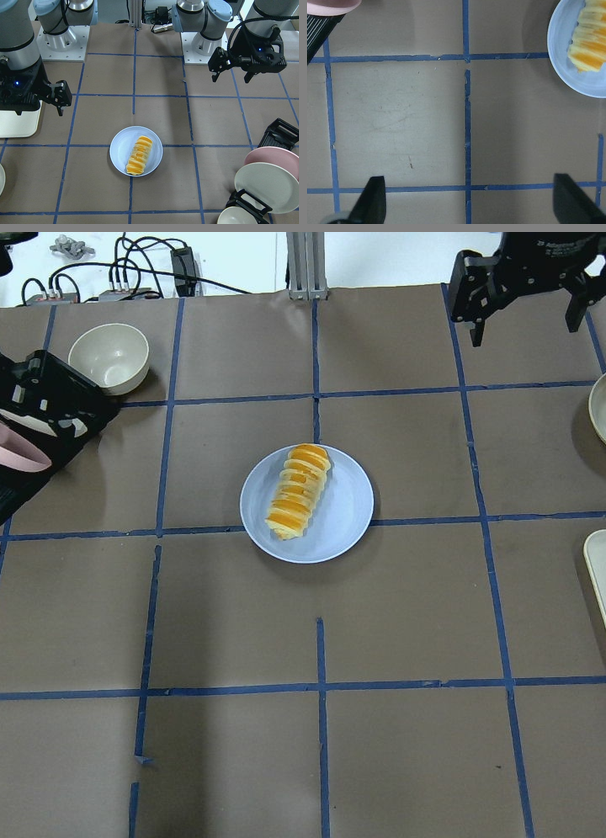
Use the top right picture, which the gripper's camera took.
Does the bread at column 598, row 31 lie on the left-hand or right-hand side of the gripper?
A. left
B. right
B
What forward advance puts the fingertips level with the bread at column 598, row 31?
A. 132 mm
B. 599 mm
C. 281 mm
C
